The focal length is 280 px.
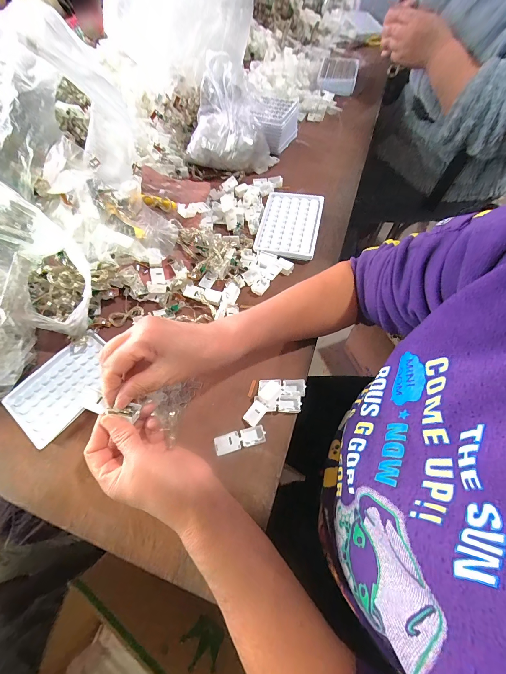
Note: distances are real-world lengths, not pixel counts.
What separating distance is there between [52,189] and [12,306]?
0.572 feet

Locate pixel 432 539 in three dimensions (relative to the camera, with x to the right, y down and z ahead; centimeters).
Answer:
(10.7, 12.0, 16.7)

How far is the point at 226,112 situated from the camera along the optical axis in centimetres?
49.3

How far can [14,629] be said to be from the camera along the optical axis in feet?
1.760

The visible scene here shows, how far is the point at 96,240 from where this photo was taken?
40.1 centimetres

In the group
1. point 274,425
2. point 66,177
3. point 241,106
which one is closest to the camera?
point 274,425

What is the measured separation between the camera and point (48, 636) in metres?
0.558

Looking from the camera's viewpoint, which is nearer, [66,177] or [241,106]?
[66,177]

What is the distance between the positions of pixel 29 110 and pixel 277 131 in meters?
0.415

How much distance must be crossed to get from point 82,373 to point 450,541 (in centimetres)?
39.7

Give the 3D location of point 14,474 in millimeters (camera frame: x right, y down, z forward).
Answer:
(-261, 151, 308)

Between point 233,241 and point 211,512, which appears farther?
point 233,241

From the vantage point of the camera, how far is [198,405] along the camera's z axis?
33.8 cm

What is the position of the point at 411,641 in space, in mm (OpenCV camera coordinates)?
(97, 188, 173)

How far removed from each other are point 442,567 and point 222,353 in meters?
0.210

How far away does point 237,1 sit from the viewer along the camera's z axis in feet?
1.862

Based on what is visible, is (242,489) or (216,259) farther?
(216,259)

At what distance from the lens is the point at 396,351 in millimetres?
286

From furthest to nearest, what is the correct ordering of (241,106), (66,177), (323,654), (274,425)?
(241,106) → (66,177) → (274,425) → (323,654)

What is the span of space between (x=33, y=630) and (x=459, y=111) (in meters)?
1.384

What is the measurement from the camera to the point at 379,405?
279mm

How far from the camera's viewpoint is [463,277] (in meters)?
0.215

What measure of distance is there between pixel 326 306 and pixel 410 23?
764 mm
